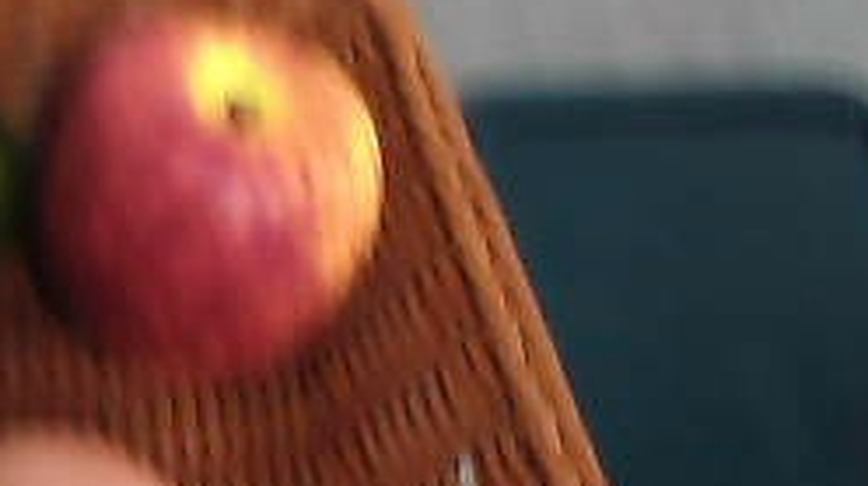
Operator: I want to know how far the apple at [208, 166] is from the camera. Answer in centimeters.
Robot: 31.3 centimeters from the camera.
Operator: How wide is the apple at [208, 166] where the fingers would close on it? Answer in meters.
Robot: Best guess: 0.068 meters.
